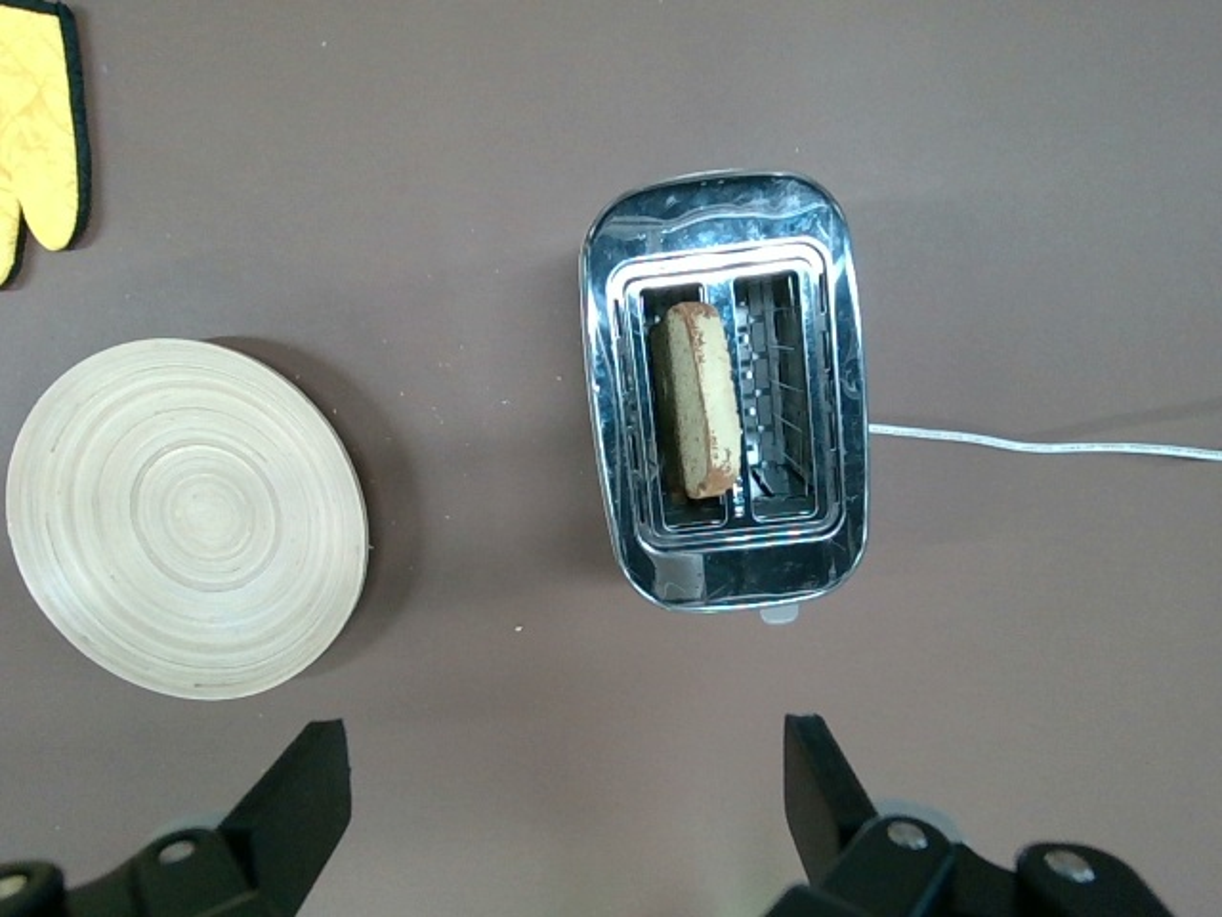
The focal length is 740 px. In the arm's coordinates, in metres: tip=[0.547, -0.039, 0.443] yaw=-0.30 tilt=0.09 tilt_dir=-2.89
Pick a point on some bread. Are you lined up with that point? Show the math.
Bread: at (701, 430)
Going straight down, the gripper lands at: (626, 490)
Gap right in the image: about 0.042 m
Gap up in the image: about 0.038 m
Image right, in the arm's axes = (cos(yaw), sin(yaw)) = (cos(-0.30), sin(-0.30)) = (0.955, -0.296)
Image up, in the arm's axes = (-sin(yaw), cos(yaw)) = (0.296, 0.955)
Move = gap right * image right + gap up * image up = 0.042 * (0.955, -0.296) + 0.038 * (0.296, 0.955) = (0.051, 0.024) m
Goal = tip + move = (0.547, -0.039) + (0.051, 0.024) = (0.598, -0.015) m
Distance to move = sqrt(0.051^2 + 0.024^2) = 0.056 m
Lined up (within 0.02 m)? 0.056 >= 0.02, so no
